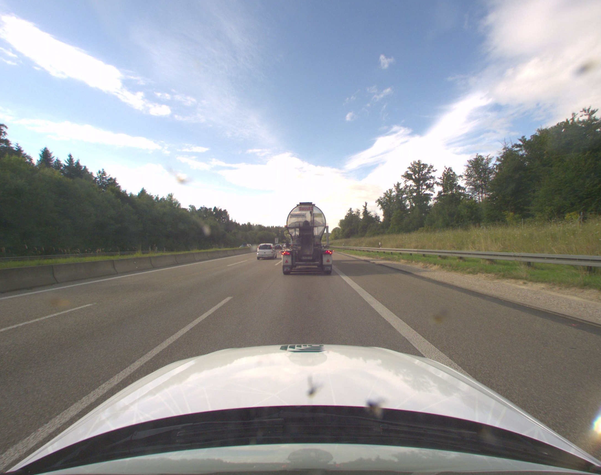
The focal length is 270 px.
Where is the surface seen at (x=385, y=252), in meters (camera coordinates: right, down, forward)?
(8.24, 1.48, 26.14)

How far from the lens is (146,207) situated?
5559 cm

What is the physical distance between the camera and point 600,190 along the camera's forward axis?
34.1 metres

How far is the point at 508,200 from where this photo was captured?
149ft

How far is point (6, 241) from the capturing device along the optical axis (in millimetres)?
28621

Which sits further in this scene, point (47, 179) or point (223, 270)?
point (47, 179)

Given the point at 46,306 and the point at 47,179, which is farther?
the point at 47,179

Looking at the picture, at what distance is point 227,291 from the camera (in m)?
8.65

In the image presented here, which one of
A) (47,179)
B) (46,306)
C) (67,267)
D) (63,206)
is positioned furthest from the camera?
(63,206)

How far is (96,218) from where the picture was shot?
41.0m

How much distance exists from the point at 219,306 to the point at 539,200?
5412 centimetres

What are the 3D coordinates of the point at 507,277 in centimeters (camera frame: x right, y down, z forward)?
(732, 139, 950)

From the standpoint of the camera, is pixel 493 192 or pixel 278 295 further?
pixel 493 192

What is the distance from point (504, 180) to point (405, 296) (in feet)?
177

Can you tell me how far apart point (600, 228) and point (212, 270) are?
18863mm

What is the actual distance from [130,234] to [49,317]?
51.1 m

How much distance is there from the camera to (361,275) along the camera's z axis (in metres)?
12.3

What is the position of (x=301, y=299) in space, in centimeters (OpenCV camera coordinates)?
(2, 166, 722)

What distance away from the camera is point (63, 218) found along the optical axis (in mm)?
37713

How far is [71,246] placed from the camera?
118ft

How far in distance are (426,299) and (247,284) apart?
614 centimetres

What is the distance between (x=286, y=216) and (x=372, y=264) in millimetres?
7908

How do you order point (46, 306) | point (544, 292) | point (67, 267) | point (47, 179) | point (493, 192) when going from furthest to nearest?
point (493, 192) → point (47, 179) → point (67, 267) → point (544, 292) → point (46, 306)
